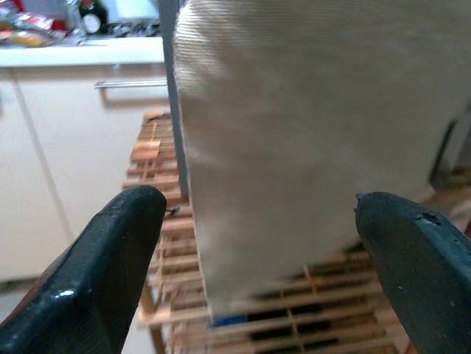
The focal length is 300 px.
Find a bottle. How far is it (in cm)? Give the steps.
Location: (93, 14)
Opposite edges: (82, 17), (107, 17)
Size in pixels = 107 - 82 = 25 px
Actual size ~ 8.3 cm
Distance from the camera = focal length * actual size / size in pixels = 300 * 8.3 / 25 = 99.6 cm
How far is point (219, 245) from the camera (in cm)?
23.8
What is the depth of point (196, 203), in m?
0.211
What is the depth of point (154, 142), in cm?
62.8
